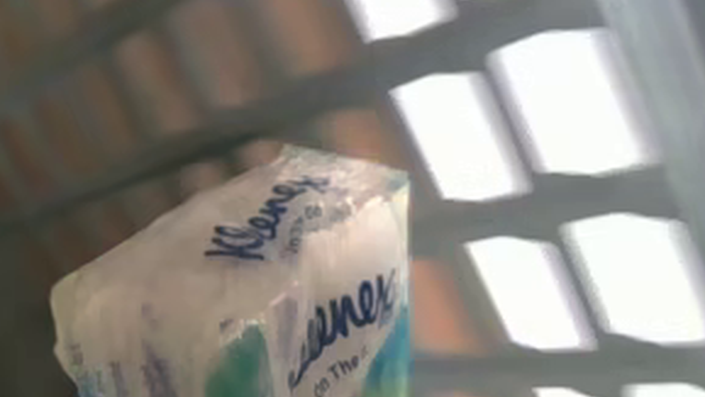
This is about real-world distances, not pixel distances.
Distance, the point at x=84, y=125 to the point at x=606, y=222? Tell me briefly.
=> About 13.5 centimetres, straight-line.
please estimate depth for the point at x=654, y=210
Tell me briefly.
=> Roughly 15.0 centimetres.
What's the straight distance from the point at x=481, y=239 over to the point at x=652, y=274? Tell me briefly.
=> 3.3 centimetres or so.
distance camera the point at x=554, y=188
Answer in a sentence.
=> The point at x=554, y=188 sits about 15.7 centimetres away.
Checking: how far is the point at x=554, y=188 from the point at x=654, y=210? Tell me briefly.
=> Just about 1.7 centimetres.
